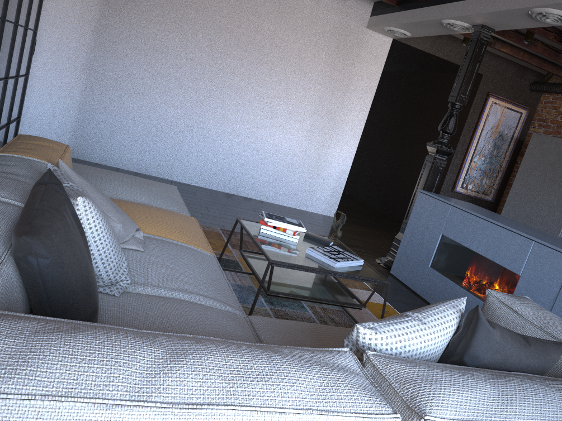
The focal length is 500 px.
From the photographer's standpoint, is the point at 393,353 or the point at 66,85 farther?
the point at 66,85

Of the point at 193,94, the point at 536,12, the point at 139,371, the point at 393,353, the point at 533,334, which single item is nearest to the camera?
the point at 139,371

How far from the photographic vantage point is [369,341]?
127cm

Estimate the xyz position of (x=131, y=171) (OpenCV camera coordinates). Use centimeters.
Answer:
(-172, -45, 572)

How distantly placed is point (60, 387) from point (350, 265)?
88.7 inches

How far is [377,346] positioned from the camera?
128cm

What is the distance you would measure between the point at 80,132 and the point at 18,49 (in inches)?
72.9

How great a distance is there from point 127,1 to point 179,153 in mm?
1703

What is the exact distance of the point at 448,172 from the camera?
7.10 meters

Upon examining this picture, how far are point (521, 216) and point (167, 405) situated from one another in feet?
20.7

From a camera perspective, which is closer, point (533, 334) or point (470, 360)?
point (470, 360)

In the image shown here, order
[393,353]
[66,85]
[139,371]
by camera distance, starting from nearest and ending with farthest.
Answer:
[139,371]
[393,353]
[66,85]

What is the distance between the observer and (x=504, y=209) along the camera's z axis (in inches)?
257

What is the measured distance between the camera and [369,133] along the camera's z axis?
938 cm

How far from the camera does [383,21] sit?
577cm

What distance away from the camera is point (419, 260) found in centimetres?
430

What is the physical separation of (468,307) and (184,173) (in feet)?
11.9

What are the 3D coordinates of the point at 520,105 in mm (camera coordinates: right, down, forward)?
(3432, -1507, 7094)

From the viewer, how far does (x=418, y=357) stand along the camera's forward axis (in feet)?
4.46

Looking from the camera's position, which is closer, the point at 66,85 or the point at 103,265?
the point at 103,265

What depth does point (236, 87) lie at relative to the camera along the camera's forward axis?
231 inches

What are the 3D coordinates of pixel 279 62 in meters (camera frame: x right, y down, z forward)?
(-0.02, -1.77, 5.93)

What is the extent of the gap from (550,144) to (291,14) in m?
3.52
